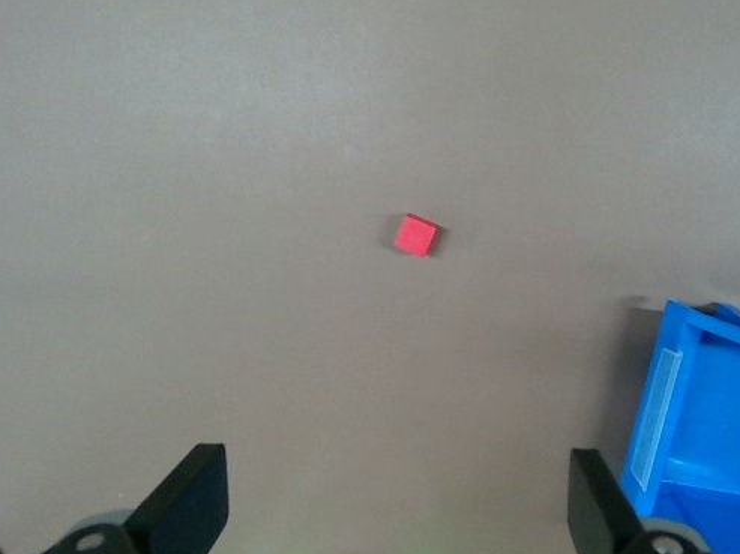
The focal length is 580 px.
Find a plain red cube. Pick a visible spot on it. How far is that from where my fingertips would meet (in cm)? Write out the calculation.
Where the fingertips would meet: pixel (398, 484), depth ≈ 16.4 cm
Plain red cube: pixel (416, 234), depth ≈ 62.6 cm
Ahead = object depth − fingertip depth = 62.6 − 16.4 = 46.2 cm
Right of the fingertips ≈ -1.0 cm
Down from the fingertips ≈ -9.4 cm
Total distance = √(ahead² + right² + down²) = √(46.2² + (-1.0)² + (-9.4)²) = 47.2 cm
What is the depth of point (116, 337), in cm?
68.8
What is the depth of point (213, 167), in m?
0.649
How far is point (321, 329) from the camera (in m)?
0.675
